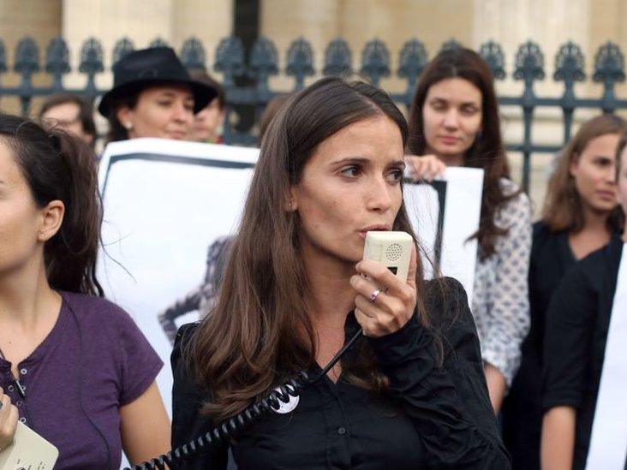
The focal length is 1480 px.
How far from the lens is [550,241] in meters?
6.25

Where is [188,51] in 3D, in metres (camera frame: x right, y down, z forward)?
(-0.83, -1.23, 9.91)

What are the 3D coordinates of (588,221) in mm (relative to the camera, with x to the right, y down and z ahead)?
(1183, -59, 6325)

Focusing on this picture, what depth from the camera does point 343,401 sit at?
11.1 ft

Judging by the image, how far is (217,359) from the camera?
3418mm

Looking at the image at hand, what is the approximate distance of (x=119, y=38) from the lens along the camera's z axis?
15625mm

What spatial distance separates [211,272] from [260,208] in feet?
5.49

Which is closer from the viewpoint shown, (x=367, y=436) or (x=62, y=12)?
(x=367, y=436)

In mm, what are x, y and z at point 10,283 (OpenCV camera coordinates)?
(-803, 130, 3943)

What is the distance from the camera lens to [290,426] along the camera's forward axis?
3.34 meters

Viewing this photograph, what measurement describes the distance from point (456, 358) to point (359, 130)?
0.57m

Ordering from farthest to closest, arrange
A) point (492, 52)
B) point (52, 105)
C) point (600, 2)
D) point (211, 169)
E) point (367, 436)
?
1. point (600, 2)
2. point (492, 52)
3. point (52, 105)
4. point (211, 169)
5. point (367, 436)

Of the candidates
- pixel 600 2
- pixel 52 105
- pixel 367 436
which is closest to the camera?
pixel 367 436

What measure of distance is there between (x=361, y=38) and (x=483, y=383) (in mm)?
18023

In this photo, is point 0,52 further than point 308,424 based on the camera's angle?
Yes

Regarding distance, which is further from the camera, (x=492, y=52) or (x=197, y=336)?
(x=492, y=52)

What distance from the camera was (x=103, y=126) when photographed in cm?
1443

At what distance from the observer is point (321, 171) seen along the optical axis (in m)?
3.43

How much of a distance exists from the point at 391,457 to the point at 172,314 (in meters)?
2.00

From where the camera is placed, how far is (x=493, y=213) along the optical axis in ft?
18.3

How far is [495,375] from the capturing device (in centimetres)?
547

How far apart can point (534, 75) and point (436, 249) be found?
5.95 m

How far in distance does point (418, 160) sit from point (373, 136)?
179 cm
